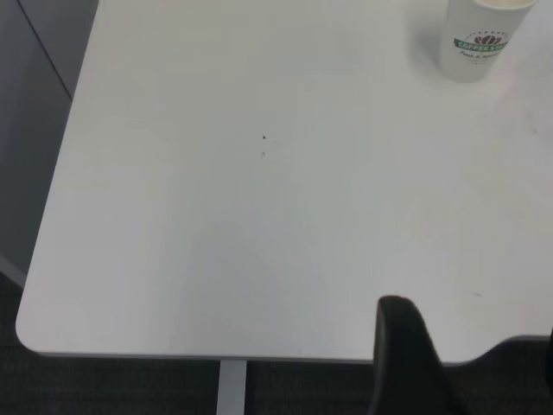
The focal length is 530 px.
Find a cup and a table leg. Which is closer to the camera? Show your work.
Cup: at (480, 26), depth ≈ 52.0 cm
Table leg: at (231, 395), depth ≈ 117.2 cm
Depths: 52.0 < 117.2
Closer: cup
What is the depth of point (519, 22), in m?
0.516
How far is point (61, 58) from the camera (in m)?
1.086
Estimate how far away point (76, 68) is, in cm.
114.2
